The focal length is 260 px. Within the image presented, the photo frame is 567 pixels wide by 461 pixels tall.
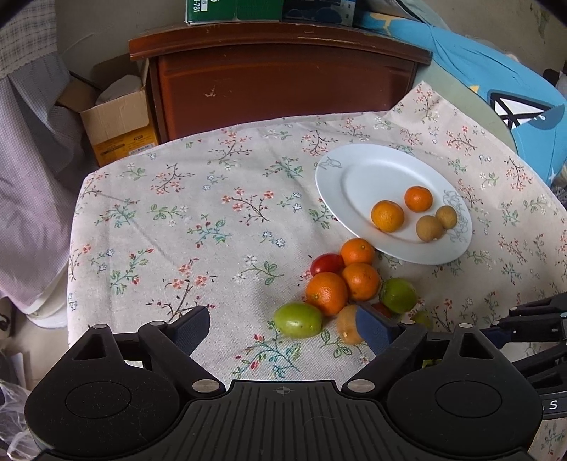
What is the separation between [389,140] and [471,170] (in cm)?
15.8

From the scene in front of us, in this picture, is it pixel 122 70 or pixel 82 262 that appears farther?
pixel 122 70

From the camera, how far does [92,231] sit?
0.757 feet

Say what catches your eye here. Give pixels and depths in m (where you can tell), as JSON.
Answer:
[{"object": "blue cushion", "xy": [496, 82]}, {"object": "dark wooden cabinet", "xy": [280, 82], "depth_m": 0.324}, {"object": "white plate", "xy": [354, 167], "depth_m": 0.322}, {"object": "cardboard box", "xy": [117, 124], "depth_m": 0.361}]

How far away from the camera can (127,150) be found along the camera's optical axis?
0.420 m

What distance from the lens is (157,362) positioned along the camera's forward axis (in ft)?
0.230

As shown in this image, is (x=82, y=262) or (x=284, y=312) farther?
(x=82, y=262)

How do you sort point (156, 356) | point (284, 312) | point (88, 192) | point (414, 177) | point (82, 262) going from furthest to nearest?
point (414, 177)
point (88, 192)
point (82, 262)
point (284, 312)
point (156, 356)

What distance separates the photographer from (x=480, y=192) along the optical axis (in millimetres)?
341

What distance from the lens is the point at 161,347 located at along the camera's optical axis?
7.7cm

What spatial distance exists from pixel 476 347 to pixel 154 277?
228mm

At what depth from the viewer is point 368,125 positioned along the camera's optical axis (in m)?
0.413

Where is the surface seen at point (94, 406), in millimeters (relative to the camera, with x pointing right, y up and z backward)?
(-44, -38, -41)

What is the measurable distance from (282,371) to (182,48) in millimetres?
339

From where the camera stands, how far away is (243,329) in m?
0.190

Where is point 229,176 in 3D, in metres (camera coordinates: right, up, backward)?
(-0.065, 0.081, -0.301)

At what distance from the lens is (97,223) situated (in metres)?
0.238

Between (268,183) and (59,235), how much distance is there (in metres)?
0.403
